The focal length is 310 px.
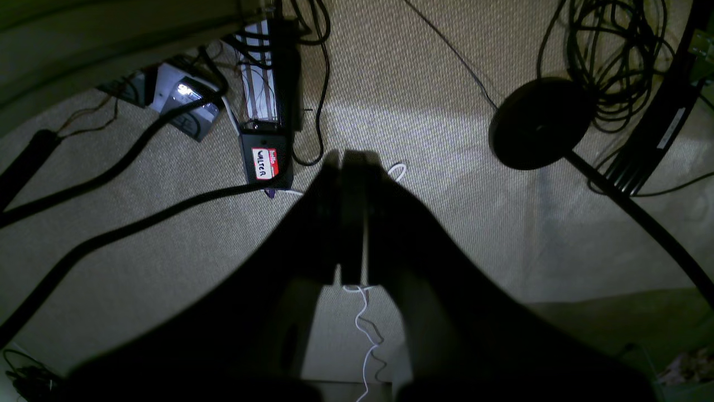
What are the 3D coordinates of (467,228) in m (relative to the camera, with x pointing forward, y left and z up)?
(0.850, -0.306, -0.074)

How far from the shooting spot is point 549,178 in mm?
767

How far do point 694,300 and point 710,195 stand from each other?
1.804 ft

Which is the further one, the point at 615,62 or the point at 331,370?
the point at 331,370

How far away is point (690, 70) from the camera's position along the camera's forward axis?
609 millimetres

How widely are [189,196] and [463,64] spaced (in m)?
0.735

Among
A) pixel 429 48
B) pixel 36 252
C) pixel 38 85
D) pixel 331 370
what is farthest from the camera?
pixel 331 370

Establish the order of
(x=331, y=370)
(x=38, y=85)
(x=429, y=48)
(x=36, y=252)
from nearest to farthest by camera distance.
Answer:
(x=38, y=85) → (x=429, y=48) → (x=36, y=252) → (x=331, y=370)

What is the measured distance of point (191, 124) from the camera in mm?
675

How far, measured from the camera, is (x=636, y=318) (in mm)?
1135

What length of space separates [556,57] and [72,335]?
1.751 m

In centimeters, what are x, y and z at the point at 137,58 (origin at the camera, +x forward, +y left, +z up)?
(20.3, 14.7, 9.5)

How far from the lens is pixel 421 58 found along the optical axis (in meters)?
0.595

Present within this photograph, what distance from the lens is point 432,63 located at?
601 millimetres

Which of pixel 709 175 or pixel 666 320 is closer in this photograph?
pixel 709 175

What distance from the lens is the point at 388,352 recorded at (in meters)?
1.327

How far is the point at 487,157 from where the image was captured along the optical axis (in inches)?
28.52

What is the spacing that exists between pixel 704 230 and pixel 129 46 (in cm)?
134.7

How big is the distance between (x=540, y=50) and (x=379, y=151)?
37.4 cm

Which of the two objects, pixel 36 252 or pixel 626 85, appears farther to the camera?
pixel 36 252

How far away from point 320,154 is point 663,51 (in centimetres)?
72.4

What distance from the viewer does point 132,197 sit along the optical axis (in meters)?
0.804

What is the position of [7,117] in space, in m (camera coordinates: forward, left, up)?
(0.136, 0.160, 0.038)
